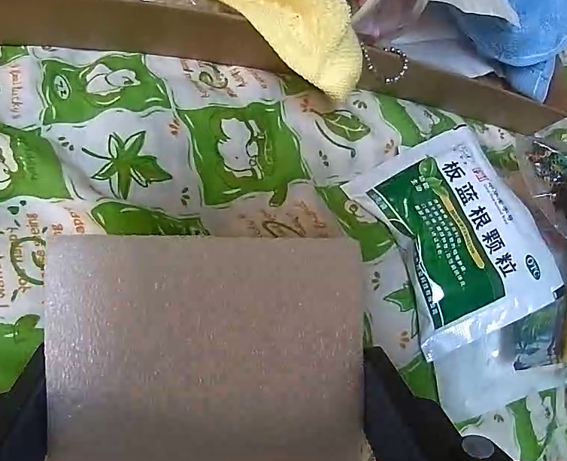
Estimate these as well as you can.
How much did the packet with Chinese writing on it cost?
I can't tell the packet's price from this photo.
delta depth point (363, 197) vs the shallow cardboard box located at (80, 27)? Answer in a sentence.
The range offset of point (363, 197) beyond the shallow cardboard box located at (80, 27) is 3.8 centimetres.
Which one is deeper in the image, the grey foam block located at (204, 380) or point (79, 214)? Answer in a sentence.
Of the two, point (79, 214) and the grey foam block located at (204, 380), the farther is point (79, 214).
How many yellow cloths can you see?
You can see one yellow cloth.
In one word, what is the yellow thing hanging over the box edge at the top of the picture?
Cloth
